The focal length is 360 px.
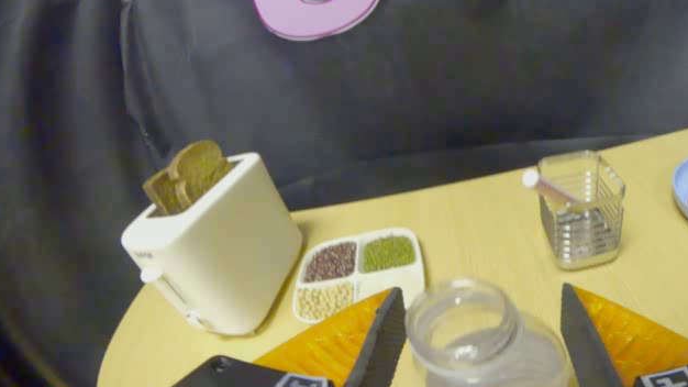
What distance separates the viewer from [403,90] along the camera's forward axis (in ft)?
1.92

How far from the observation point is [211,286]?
1.118 ft

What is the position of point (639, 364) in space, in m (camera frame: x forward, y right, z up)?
(0.064, 0.072, -0.059)

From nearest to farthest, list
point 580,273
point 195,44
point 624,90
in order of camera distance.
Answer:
point 580,273 < point 624,90 < point 195,44

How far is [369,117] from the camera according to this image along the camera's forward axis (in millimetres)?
627

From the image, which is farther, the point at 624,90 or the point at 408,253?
the point at 624,90

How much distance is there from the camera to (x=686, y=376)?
4.5cm

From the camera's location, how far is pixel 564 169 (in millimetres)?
303

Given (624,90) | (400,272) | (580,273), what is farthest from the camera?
(624,90)

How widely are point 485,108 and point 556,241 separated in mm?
364

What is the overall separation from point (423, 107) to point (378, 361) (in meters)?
0.55

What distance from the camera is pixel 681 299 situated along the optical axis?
0.661 feet

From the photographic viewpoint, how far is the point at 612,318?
9.1 centimetres

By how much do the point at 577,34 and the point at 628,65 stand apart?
124 millimetres

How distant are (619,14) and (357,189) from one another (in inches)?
24.55

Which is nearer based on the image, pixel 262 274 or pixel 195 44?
pixel 262 274

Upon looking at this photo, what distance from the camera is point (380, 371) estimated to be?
0.351 ft

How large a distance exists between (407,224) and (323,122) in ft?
0.97

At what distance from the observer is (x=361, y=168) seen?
688 mm

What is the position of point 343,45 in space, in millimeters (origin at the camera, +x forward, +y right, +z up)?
(567, -17, 279)

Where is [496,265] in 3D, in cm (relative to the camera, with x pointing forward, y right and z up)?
(34.1, 15.0, -8.8)

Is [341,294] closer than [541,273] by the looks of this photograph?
No

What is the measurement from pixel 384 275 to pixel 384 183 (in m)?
0.34
